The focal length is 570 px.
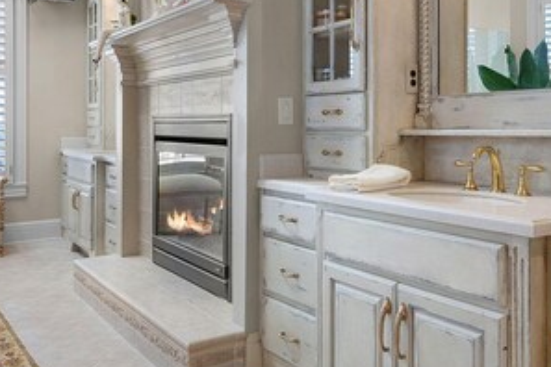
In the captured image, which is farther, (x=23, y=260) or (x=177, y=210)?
(x=23, y=260)

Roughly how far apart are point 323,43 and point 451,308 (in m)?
1.38

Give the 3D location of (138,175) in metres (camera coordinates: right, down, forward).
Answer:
(-0.91, -0.07, 3.89)

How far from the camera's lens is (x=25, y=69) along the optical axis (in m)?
5.28

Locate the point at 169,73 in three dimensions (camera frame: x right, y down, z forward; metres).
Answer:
(-0.62, -0.65, 3.31)

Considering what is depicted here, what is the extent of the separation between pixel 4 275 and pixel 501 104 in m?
3.72

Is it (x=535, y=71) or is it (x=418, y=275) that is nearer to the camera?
(x=418, y=275)

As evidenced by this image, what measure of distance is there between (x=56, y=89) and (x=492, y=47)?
14.5 ft

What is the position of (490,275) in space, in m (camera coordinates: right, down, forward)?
(0.57, 0.24, 1.51)

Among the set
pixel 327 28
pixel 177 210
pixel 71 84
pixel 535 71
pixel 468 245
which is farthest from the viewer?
pixel 71 84

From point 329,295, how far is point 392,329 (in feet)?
1.03

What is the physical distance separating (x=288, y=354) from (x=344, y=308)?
1.84 feet

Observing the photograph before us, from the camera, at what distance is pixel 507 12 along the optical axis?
6.94 feet

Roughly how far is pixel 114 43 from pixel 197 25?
3.61 feet

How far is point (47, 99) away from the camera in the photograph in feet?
17.8

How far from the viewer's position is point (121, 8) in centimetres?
390

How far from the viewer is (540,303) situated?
1464 millimetres

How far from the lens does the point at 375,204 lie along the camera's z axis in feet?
6.03

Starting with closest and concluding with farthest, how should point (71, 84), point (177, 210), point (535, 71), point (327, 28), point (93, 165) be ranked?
point (535, 71) → point (327, 28) → point (177, 210) → point (93, 165) → point (71, 84)

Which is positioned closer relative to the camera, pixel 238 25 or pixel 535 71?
pixel 535 71

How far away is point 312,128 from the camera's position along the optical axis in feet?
8.61

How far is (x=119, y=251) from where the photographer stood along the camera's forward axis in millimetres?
3908

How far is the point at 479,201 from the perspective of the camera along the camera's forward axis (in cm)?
191
